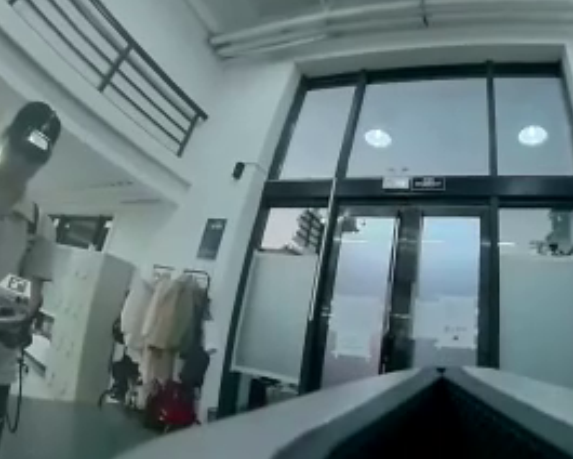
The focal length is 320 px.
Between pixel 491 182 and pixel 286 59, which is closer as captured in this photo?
pixel 491 182

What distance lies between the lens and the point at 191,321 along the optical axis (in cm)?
300.4

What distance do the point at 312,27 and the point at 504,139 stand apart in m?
2.736

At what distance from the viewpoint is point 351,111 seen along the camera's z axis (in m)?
3.661

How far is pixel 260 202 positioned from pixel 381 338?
1970mm

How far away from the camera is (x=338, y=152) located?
11.754 ft

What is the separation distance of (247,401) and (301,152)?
273.1 centimetres

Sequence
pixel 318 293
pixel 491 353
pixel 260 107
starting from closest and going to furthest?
1. pixel 491 353
2. pixel 318 293
3. pixel 260 107

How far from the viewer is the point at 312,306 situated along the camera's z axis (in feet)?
9.879

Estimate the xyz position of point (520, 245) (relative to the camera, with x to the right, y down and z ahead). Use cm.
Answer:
(190.1, 17.3, 222.2)

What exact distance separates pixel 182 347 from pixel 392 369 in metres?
1.776

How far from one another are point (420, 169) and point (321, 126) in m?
1.435

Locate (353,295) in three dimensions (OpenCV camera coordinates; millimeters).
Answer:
(573, 600, 2907)

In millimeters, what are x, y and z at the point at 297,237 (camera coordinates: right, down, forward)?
(107, 78, 3467)

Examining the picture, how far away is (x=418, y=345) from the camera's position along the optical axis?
2.451m

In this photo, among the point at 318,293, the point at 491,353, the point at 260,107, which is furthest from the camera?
the point at 260,107

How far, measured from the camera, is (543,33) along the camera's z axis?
2.375 metres

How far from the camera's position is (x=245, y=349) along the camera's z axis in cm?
335.2

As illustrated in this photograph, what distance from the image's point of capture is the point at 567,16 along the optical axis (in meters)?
2.069

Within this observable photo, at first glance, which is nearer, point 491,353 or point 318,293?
point 491,353

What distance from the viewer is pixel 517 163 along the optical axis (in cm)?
244.3

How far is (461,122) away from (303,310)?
2.498 metres
